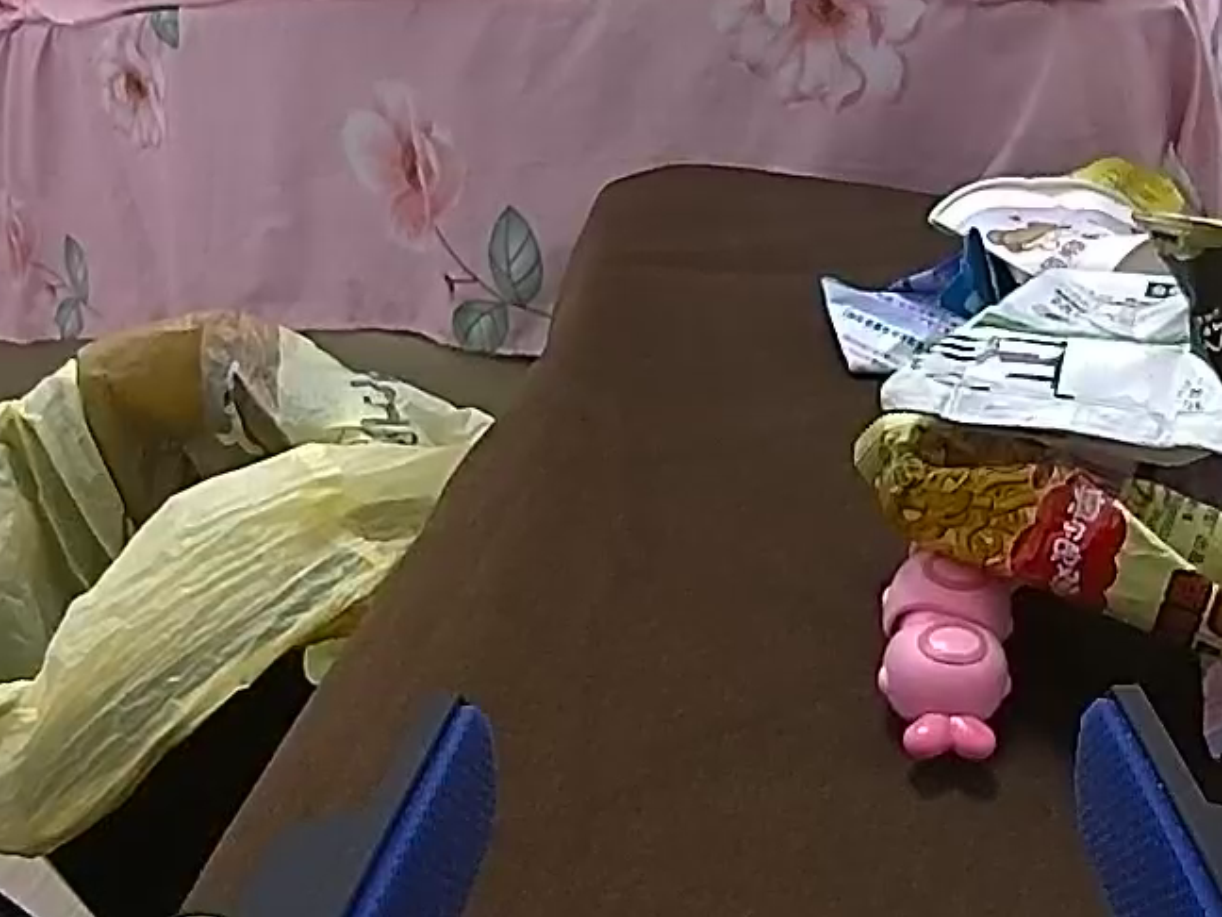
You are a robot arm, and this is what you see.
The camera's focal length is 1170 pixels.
Compared to 14 mm, is the pink caterpillar toy wider?
(A) No (B) Yes
(B) Yes
Compute the depth of the pale yellow bag in camera coordinates.
(A) 564 mm (B) 315 mm
(B) 315 mm
